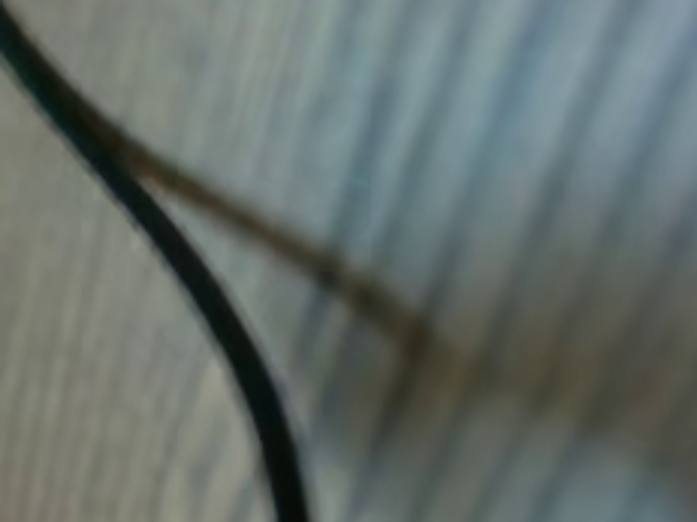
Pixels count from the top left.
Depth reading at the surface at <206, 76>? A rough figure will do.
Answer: 14cm.
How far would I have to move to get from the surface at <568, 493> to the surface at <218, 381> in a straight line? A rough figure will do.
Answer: 5cm.
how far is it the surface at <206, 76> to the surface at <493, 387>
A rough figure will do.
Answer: 6cm.
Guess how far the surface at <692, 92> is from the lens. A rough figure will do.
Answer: 12cm.
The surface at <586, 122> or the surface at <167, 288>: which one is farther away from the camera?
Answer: The surface at <167, 288>.
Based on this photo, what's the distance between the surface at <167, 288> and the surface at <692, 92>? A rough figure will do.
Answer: 8cm.
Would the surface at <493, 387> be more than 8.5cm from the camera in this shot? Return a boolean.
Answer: True
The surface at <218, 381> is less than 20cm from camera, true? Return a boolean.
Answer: True
